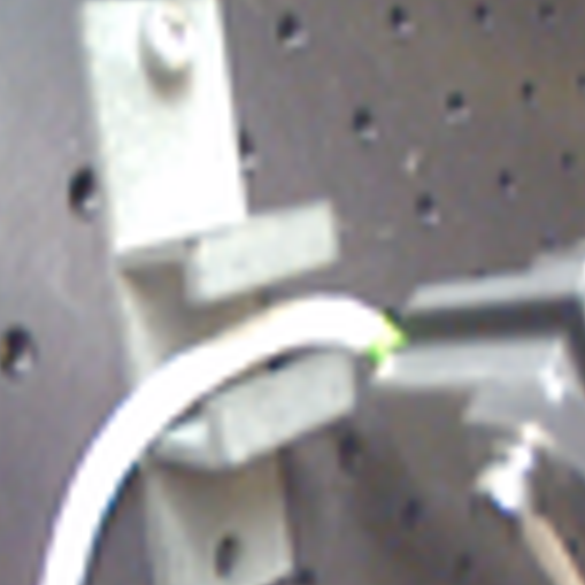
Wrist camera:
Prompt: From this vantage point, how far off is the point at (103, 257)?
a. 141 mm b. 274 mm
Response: a

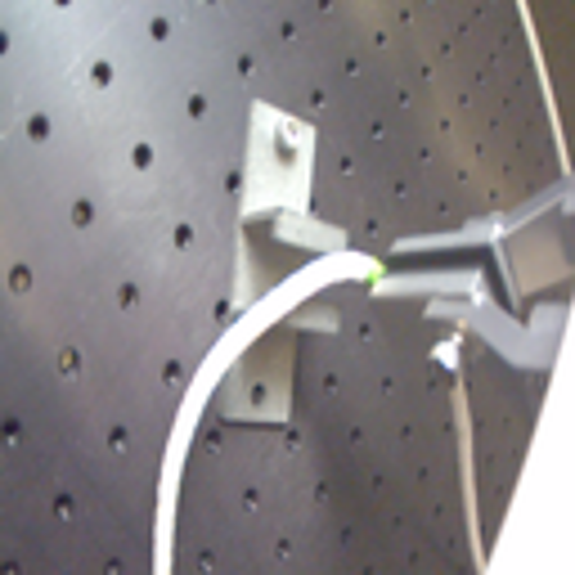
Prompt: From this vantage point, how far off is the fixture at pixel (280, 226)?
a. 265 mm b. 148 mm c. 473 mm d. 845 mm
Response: b

